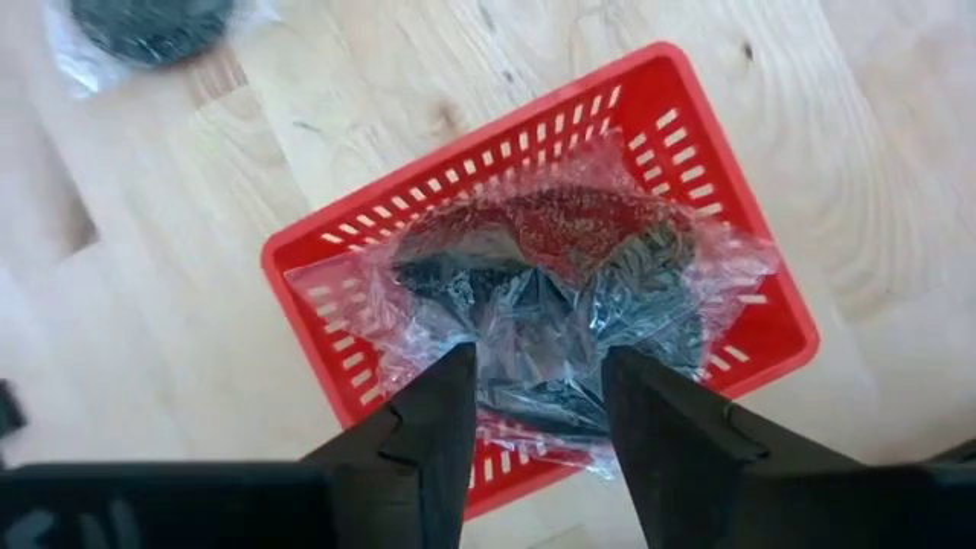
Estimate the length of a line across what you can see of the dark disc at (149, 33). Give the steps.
Actual span ≈ 6.0 cm
Edge pixels: (84, 33), (223, 33)
Span in the image = 223 - 84 = 139 px
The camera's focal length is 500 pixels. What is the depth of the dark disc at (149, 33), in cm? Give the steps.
Depth = focal length · actual span / span in the image = 500 · 6.0 / 139 = 21.6 cm
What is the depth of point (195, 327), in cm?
22.7
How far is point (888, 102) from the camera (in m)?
0.212
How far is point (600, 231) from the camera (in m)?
0.147
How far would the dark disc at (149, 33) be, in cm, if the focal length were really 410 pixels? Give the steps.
Depth = focal length · actual span / span in the image = 410 · 6.0 / 139 = 17.7 cm
